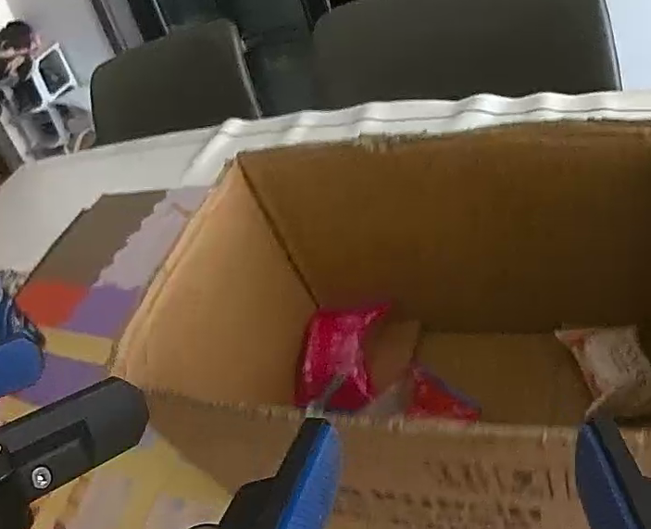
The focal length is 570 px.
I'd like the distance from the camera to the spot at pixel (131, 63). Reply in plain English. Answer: The spot at pixel (131, 63) appears at a camera distance of 0.933 m.
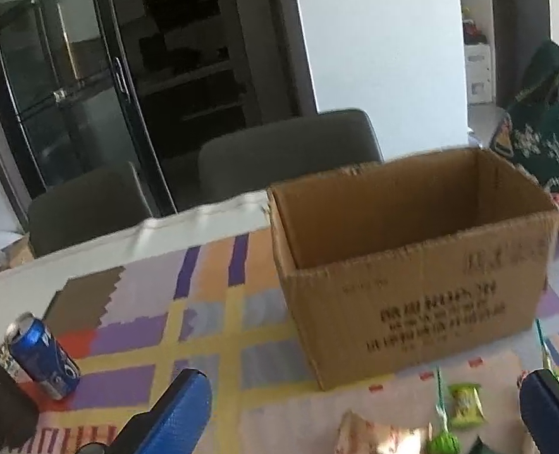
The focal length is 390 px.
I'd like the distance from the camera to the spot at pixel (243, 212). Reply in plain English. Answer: The spot at pixel (243, 212) appears at a camera distance of 0.702 m.
